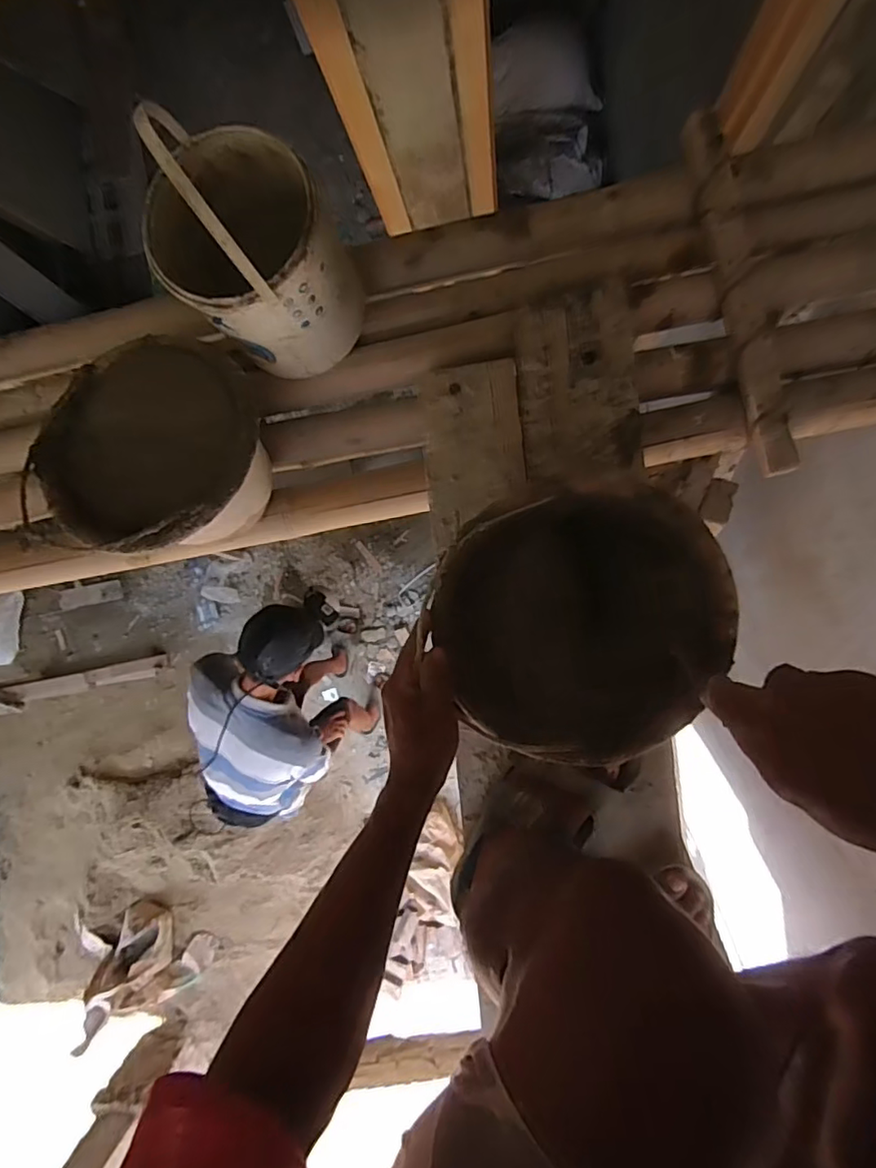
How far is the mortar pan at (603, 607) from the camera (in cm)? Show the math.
Edges: (429, 621), (739, 621)
Physical size ≈ 28.4 cm
Apparent size = 739 - 429 = 310 px
Focal length ≈ 570 px
Distance = focal length · physical size / apparent size = 570 · 28.4 / 310 = 52.2 cm
